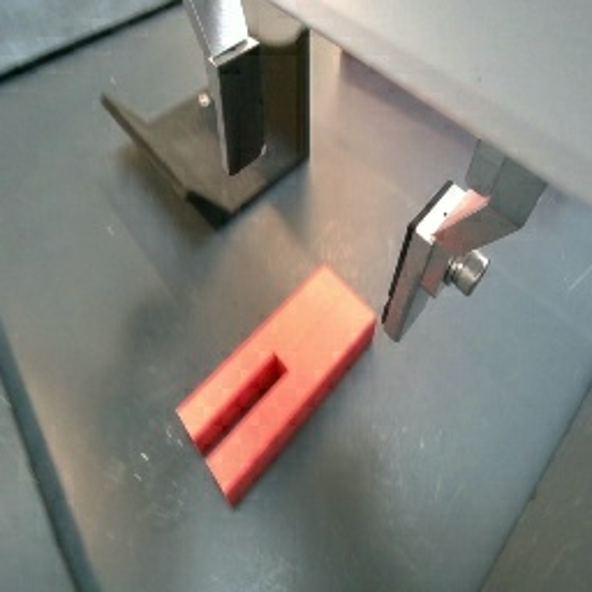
| greater camera distance (pixel (549, 165), pixel (570, 315)) | pixel (570, 315) |
| range pixel (570, 315) to pixel (549, 165) | 18.9 centimeters |
| closer to viewer pixel (232, 100) vs pixel (58, 449) | pixel (232, 100) |
